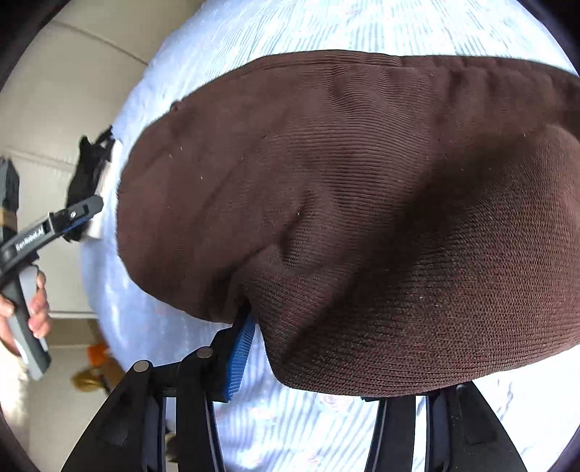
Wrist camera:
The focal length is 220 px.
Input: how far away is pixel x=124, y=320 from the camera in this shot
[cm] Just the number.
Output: 27.6
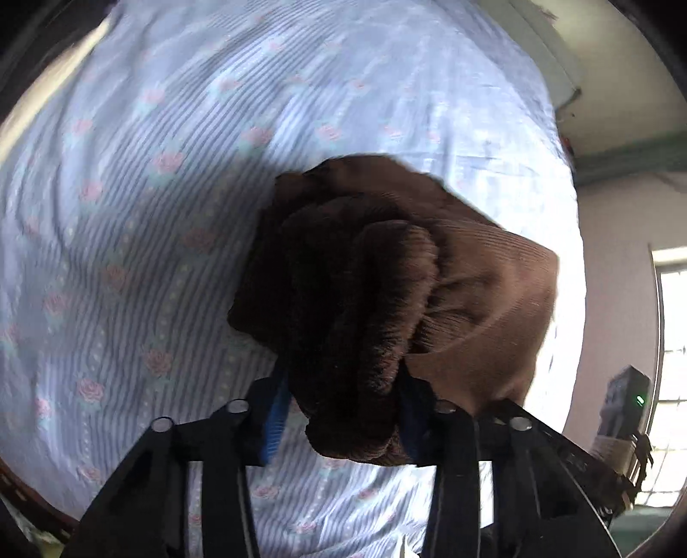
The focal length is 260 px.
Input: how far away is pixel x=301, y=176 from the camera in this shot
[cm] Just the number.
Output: 15.6
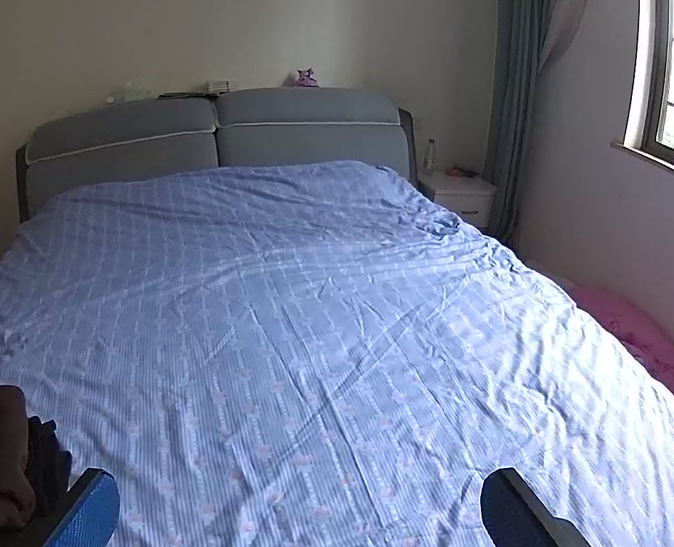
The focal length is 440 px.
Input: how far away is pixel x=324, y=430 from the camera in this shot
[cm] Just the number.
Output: 65.7
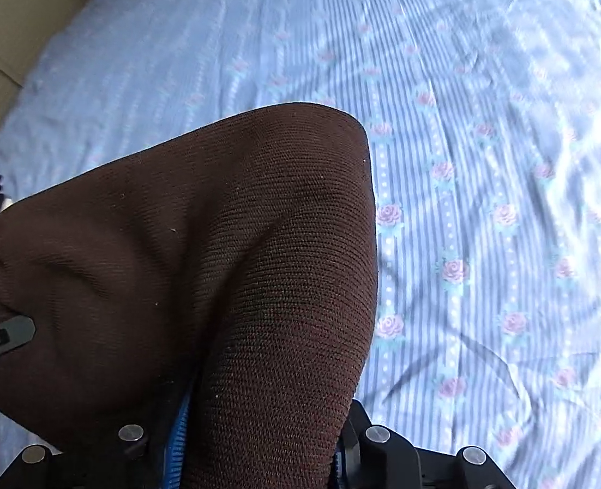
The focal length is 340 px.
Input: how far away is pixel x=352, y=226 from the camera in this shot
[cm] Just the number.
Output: 10.3
